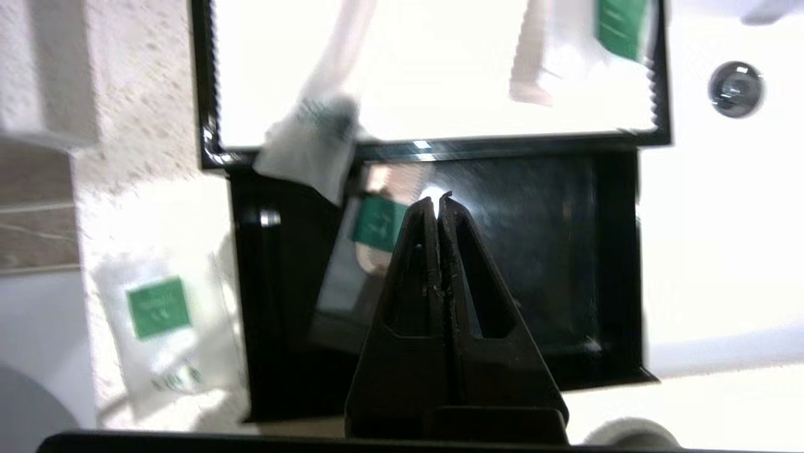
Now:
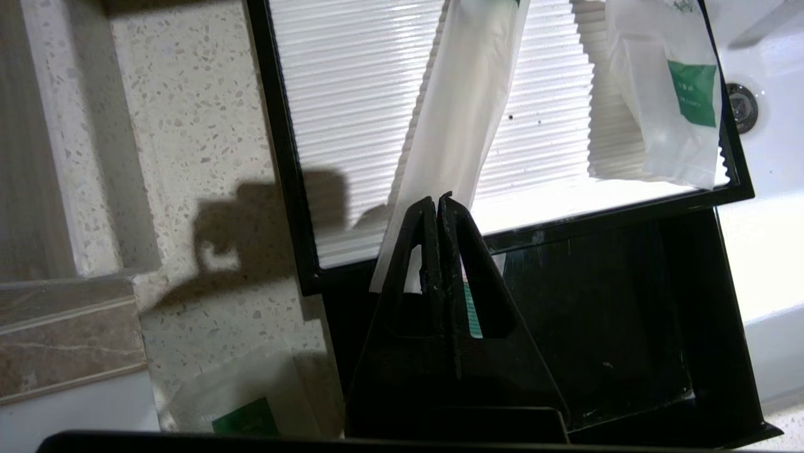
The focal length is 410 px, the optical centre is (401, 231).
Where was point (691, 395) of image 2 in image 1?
[594, 345]
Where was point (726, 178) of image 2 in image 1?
[652, 125]
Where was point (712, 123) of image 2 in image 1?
[633, 56]
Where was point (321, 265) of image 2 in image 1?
[223, 146]
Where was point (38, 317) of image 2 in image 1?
[23, 203]
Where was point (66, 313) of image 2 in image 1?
[49, 203]
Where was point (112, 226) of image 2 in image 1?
[40, 87]
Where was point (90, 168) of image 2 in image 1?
[20, 26]
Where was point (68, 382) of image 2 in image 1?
[45, 267]
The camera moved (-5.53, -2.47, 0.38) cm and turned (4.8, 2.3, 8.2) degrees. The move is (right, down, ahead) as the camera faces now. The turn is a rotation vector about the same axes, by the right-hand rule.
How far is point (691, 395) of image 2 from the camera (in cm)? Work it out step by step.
Same point in image 1: (594, 345)
Lens distortion: small
With the camera's turn undone = (594, 345) rotated by (-4.8, -2.3, -8.2) degrees = (595, 352)
Parallax in x = 595 − 691 = -96 px
Pixels from centre = 595 − 401 = 194 px
Depth = (focal length × move right − pixels from centre × move ahead) / parallax = (410 × (-5.53) − 194 × 0.38) / (-96) = (-2267.3 − 73.72) / (-96) = -2341.02 / (-96) = 24.4 cm
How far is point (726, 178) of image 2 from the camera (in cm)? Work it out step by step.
Same point in image 1: (652, 125)
Lens distortion: small
With the camera's turn undone = (652, 125) rotated by (-4.8, -2.3, -8.2) degrees = (611, 131)
Parallax in x = 611 − 726 = -115 px
Pixels from centre = 611 − 401 = 210 px
Depth = (focal length × move right − pixels from centre × move ahead) / parallax = (410 × (-5.53) − 210 × 0.38) / (-115) = (-2267.3 − 79.8) / (-115) = -2347.1 / (-115) = 20.4 cm
